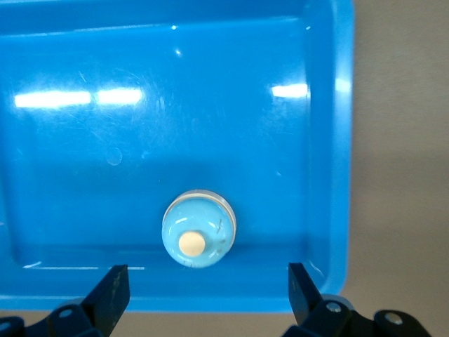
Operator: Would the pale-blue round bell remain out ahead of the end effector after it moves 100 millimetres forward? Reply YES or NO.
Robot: NO
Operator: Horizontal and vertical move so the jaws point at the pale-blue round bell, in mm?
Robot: That's 10 millimetres to the left and 8 millimetres up.
